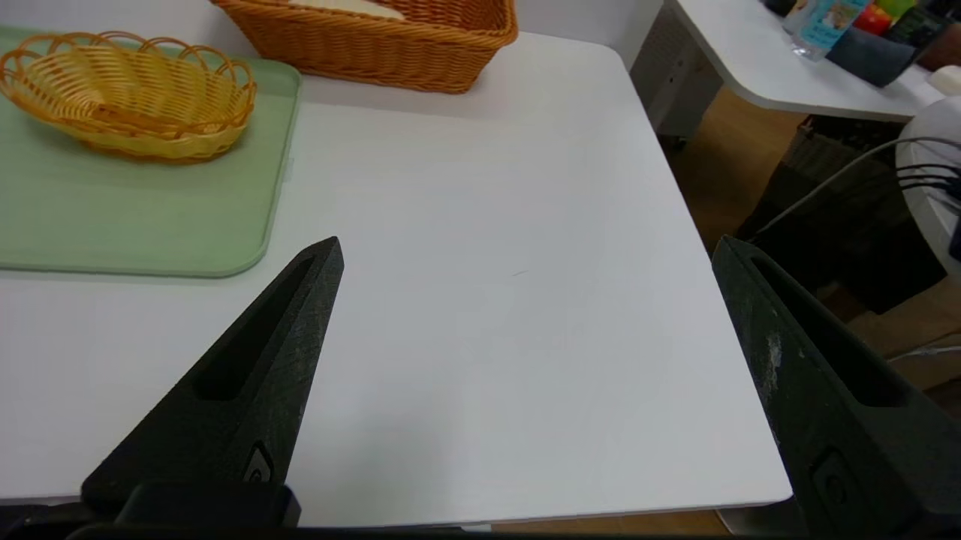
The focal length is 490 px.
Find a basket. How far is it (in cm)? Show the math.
Pixel: (425, 53)
Edges: (254, 46), (501, 46)
Span in pixels = 501 − 254 = 247 px
True span ≈ 24.3 cm
Depth = focal length × true span / span in pixels = 490 × 24.3 / 247 = 48.2 cm
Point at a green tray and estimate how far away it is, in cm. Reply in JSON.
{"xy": [101, 212], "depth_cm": 36.7}
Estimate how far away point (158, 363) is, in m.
0.313
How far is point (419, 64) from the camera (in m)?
0.497
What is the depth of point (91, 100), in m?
0.409
